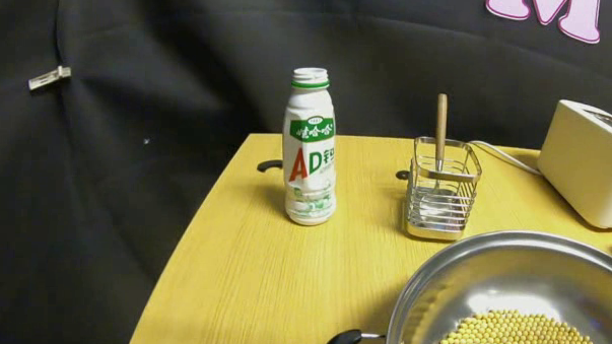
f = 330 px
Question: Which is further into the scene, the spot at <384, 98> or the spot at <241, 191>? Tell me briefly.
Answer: The spot at <384, 98>, by depth.

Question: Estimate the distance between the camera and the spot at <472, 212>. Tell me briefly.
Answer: Looks like 16.1 in.

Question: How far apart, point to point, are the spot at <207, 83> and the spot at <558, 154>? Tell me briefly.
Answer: My estimate is 26.7 in.

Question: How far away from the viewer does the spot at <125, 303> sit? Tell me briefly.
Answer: Its depth is about 22.9 in.

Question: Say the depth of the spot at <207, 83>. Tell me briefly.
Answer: About 24.5 in from the camera.

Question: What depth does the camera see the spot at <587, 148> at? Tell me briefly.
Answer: The camera is 14.5 in from the spot at <587, 148>.

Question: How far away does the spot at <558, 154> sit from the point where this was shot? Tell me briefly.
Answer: Estimated at 17.8 in.

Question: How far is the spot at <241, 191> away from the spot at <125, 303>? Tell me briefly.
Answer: Around 17.2 in.

